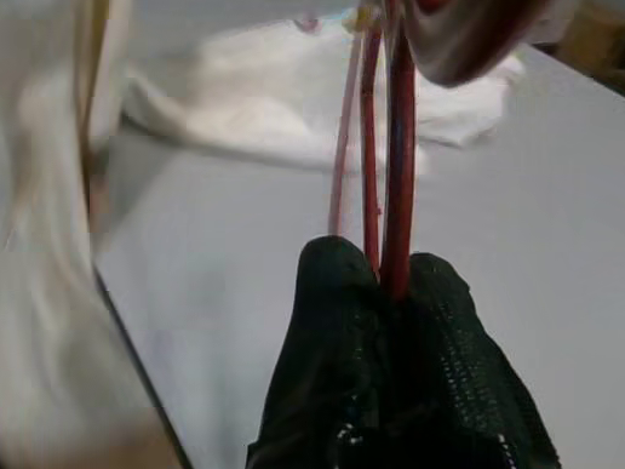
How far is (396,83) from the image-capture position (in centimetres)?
7.7

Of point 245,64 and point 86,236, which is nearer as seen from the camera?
point 86,236

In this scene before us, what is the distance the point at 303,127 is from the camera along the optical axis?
363 mm

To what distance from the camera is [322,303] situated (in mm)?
71

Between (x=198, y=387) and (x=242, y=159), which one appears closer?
(x=198, y=387)

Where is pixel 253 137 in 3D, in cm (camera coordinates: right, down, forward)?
(-4.2, -6.8, 34.9)

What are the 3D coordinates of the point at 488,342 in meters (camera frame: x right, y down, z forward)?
(0.025, 0.015, 0.069)

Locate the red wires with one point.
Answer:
[388,124]

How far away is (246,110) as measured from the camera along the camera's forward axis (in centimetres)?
35.8

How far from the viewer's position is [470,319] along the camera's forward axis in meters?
0.071

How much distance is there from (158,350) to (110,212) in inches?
3.87

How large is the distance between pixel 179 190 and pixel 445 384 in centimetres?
27.8

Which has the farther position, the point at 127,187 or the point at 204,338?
the point at 127,187

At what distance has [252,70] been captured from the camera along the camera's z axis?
373 mm

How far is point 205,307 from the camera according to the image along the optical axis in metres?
0.254

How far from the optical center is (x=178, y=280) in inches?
10.38

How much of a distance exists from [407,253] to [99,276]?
0.718 feet

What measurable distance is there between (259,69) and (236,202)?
0.394ft
